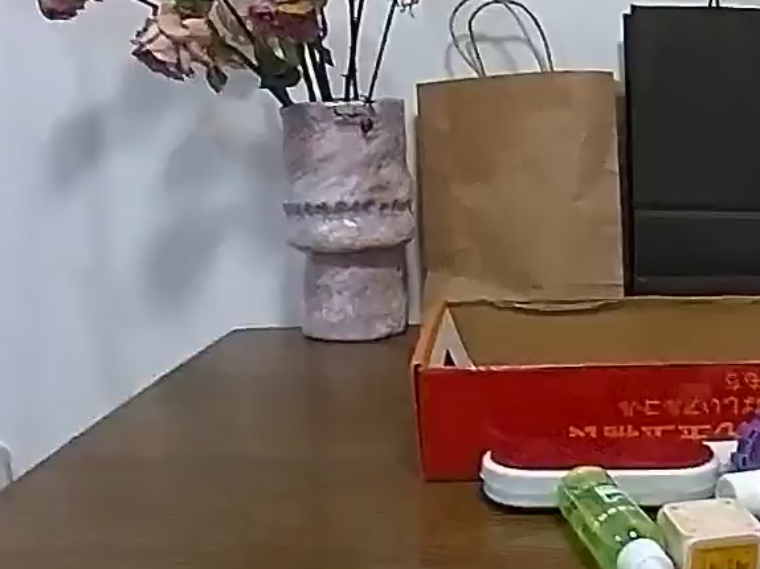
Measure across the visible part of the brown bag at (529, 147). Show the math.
Real span ≈ 20.8 cm
Endpoints: (418, 151), (617, 145)
Span in pixels = √((617 − 418)² + (151 − 145)²) = 199 px
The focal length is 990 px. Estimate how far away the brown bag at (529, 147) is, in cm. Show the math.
Distance from the camera = focal length × real span / span in pixels = 990 × 20.8 / 199 = 103.5 cm
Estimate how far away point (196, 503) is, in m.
0.582
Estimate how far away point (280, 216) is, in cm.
109.1
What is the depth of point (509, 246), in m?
0.989
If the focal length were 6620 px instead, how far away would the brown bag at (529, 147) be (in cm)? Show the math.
Distance from the camera = focal length × real span / span in pixels = 6620 × 20.8 / 199 = 691.9 cm
